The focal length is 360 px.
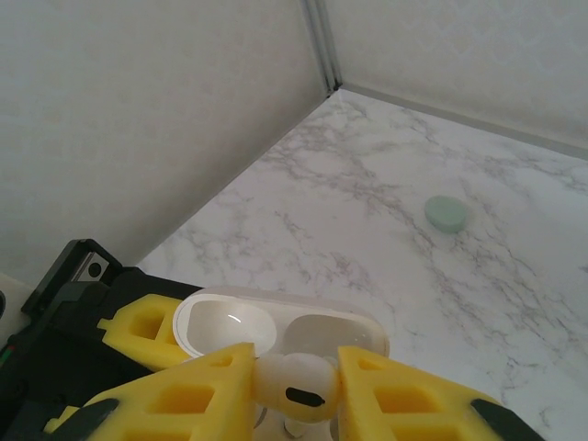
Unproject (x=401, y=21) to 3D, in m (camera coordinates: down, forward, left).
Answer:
(-0.347, 0.619, -0.184)

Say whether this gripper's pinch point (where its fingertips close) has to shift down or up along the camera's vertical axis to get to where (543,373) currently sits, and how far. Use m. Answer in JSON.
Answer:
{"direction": "down", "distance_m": 0.122}

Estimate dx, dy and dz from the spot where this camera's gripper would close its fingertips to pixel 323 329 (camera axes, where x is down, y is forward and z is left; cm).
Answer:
(-0.7, 0.6, -0.8)

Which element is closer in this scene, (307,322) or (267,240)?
(307,322)

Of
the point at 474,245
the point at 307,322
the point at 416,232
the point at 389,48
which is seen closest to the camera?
the point at 307,322

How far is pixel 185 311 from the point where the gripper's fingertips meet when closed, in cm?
3.3

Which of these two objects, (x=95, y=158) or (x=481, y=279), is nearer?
(x=481, y=279)

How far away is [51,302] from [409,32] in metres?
0.675

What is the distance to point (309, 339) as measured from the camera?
0.100 metres

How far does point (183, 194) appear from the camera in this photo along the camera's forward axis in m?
0.739

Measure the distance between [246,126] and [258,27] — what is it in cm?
19.1

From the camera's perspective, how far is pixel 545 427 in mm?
350

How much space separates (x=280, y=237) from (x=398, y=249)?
0.189 m

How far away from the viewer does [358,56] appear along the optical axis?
29.68 inches

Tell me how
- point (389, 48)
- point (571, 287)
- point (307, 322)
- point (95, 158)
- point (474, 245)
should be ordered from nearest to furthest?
point (307, 322) < point (571, 287) < point (474, 245) < point (95, 158) < point (389, 48)

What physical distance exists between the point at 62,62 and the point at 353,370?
599mm

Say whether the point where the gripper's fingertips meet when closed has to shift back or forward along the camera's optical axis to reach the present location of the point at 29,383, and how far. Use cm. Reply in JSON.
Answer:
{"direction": "forward", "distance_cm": 2.2}

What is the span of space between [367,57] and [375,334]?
0.751m

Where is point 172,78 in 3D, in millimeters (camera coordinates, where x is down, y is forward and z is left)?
(-247, 616, 208)

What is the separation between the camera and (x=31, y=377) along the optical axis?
0.116 m

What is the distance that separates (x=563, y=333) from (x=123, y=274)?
0.455 m

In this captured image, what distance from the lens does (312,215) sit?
607 mm

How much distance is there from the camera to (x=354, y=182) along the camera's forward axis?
0.623 meters

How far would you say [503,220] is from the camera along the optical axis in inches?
19.52

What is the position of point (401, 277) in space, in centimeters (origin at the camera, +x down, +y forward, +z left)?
(7.4, 49.1, -14.6)

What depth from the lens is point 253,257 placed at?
1.936 ft

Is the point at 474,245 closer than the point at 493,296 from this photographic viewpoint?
No
